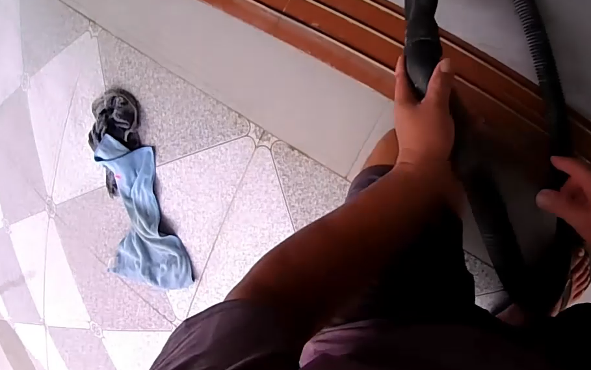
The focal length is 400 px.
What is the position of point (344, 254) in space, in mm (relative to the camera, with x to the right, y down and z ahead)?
(46, 67, 377)

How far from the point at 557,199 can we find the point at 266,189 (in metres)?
0.571

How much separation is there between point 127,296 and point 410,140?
3.184 feet

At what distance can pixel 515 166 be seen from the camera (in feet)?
1.822

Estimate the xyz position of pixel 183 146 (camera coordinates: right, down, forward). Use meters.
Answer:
(-0.255, -0.085, 0.880)

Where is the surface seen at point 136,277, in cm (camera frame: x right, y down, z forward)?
(-42.5, 24.0, 97.7)

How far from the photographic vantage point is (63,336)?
4.299 feet

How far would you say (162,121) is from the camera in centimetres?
89.0

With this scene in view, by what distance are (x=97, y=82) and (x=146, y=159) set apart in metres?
0.268

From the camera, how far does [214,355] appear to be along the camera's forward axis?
264 millimetres

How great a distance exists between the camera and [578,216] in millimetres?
330

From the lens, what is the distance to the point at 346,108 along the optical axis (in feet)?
2.377

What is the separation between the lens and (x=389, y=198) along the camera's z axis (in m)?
0.391

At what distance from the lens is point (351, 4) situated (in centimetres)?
66.3

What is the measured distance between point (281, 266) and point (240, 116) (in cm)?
50.1

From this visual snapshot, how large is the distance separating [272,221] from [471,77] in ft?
1.576

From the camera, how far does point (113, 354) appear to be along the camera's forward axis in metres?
1.170
